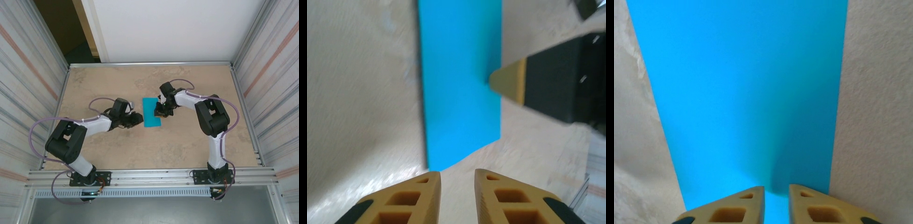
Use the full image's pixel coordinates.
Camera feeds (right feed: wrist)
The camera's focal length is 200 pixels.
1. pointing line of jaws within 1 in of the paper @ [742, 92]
no
